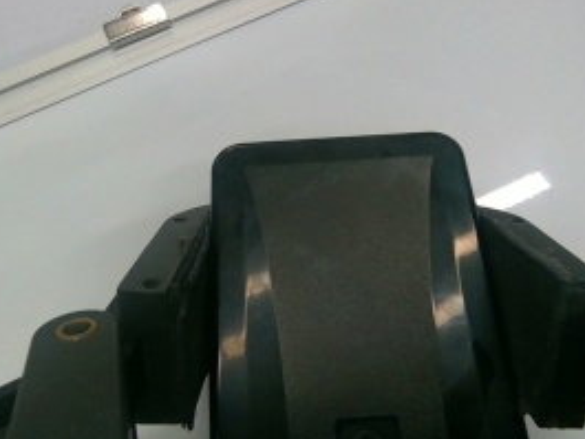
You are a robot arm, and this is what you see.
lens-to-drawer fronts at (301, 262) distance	no drawer fronts in this image
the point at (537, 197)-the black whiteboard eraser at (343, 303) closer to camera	the black whiteboard eraser at (343, 303)
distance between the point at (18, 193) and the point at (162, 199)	1.5 in
